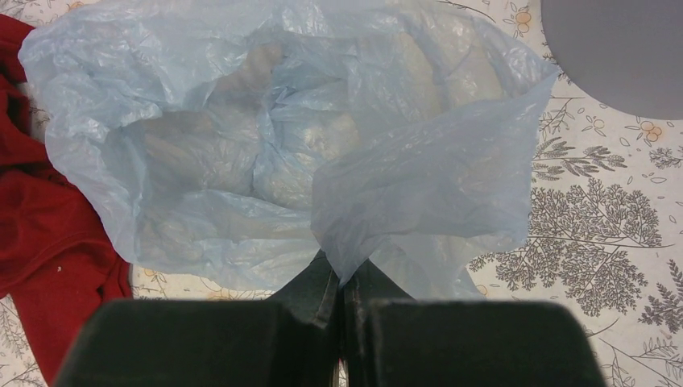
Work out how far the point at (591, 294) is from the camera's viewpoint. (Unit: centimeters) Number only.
26.9
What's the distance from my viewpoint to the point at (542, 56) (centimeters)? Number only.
29.7
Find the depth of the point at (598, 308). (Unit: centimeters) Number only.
26.7
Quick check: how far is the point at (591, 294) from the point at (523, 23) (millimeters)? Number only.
235
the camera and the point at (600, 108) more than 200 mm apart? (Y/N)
Y.
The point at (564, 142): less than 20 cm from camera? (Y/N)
N.
